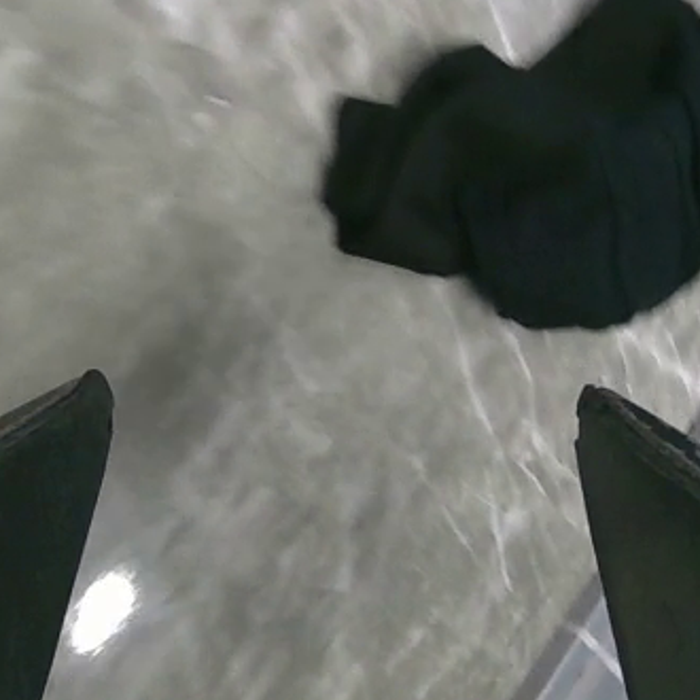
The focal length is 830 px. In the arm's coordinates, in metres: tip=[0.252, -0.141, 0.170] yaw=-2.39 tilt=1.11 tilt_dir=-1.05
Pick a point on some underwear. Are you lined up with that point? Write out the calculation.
Underwear: at (558, 172)
Going straight down, the gripper lands at: (164, 425)
Error right in the picture ≈ 0.132 m
Error up in the picture ≈ 0.097 m
Picture right, in the arm's axes = (cos(yaw), sin(yaw)) = (cos(-2.39), sin(-2.39)) = (-0.731, -0.683)
Picture up, in the arm's axes = (-sin(yaw), cos(yaw)) = (0.683, -0.731)
Move = error right * picture right + error up * picture up = 0.132 * (-0.731, -0.683) + 0.097 * (0.683, -0.731) = (-0.030, -0.161) m
Target = tip + move = (0.252, -0.141) + (-0.030, -0.161) = (0.222, -0.302) m
Length of the move = sqrt((-0.030)^2 + (-0.161)^2) = 0.164 m
Lined up (within 0.02 m)? 0.164 >= 0.02, so no
